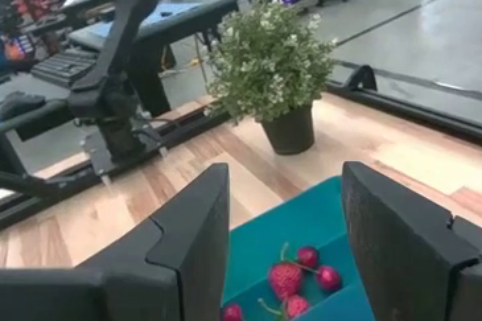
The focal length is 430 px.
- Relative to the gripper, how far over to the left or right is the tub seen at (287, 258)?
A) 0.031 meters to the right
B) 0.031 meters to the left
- A)
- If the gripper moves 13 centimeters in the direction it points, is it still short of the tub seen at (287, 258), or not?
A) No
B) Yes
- B)
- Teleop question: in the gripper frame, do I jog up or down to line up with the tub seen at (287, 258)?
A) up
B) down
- B)
